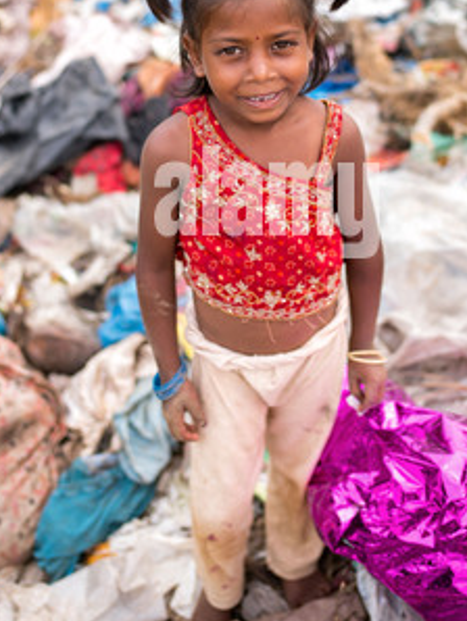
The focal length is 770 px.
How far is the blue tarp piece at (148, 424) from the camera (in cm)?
237.9
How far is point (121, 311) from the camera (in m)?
2.742
